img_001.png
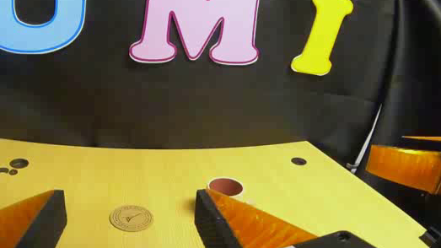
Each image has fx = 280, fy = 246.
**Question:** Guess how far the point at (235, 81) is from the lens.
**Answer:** 74.9 cm

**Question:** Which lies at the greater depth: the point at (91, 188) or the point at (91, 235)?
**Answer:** The point at (91, 188)

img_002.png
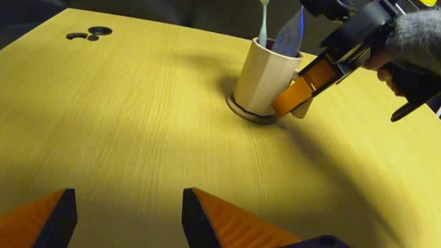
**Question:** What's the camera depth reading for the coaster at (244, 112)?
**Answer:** 39.1 cm

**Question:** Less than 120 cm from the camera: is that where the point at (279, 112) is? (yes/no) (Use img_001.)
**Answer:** Yes

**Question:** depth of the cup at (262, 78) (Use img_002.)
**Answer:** 36.0 cm

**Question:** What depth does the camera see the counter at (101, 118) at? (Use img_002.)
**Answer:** 30.1 cm

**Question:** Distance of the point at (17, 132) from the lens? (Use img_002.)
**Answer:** 23.6 cm

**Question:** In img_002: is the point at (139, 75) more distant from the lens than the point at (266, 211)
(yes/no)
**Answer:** Yes

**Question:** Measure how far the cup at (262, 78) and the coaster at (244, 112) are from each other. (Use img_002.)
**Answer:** 6.4 cm

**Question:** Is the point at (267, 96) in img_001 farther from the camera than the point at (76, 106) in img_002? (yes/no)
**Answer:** Yes

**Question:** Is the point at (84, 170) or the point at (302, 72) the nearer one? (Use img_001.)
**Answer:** The point at (84, 170)

